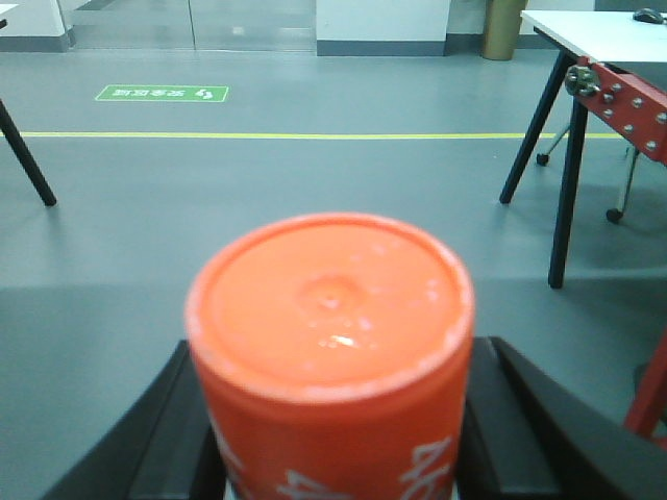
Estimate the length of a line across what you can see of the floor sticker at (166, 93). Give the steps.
True span ≈ 77.9 cm
Opposite edges: (99, 92), (228, 94)
Apparent span = √((228 − 99)² + (94 − 92)²) = 129 px
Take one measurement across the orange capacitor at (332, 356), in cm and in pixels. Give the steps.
True span ≈ 4.2 cm
Opposite edges: (192, 356), (470, 356)
Apparent span = 470 − 192 = 278 px
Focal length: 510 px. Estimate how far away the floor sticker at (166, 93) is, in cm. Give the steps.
Depth = focal length × true span / apparent span = 510 × 77.9 / 129 = 308.0 cm
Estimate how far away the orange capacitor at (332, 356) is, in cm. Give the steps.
Depth = focal length × true span / apparent span = 510 × 4.2 / 278 = 7.7 cm
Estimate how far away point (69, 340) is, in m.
1.486
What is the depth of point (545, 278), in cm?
173.5
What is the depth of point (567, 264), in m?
1.806
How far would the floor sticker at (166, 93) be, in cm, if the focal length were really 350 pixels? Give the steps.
Depth = focal length × true span / apparent span = 350 × 77.9 / 129 = 211.4 cm
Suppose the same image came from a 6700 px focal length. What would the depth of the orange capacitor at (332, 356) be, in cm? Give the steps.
Depth = focal length × true span / apparent span = 6700 × 4.2 / 278 = 101.2 cm
